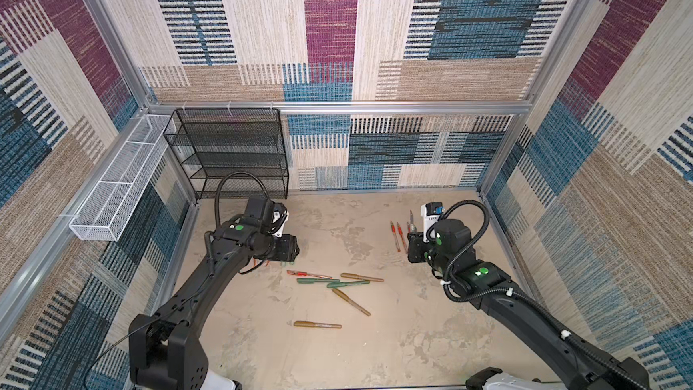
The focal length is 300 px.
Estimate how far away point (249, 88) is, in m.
0.92
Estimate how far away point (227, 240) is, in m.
0.57
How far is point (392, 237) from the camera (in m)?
1.08
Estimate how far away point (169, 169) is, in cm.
110.7
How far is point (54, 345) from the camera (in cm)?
63.2
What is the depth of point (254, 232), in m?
0.60
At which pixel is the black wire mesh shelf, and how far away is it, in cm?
(224, 153), 111.7 cm
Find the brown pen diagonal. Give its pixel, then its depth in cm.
(348, 299), 92.8 cm
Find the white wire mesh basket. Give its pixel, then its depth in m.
(100, 216), 0.710 m
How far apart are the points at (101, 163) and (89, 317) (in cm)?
37.6
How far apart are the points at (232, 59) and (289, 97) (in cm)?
19.3
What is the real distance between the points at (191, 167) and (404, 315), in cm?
92.7
